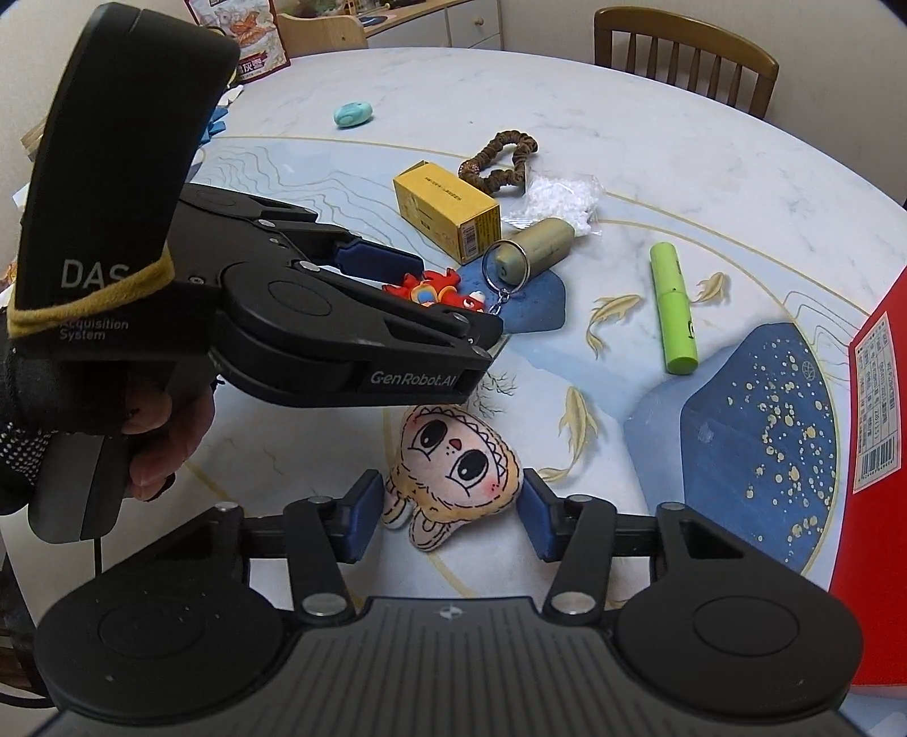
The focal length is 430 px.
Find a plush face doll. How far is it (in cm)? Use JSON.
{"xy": [454, 469], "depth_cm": 13.2}
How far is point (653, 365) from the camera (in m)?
0.194
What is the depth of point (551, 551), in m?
0.096
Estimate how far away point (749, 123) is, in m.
0.326
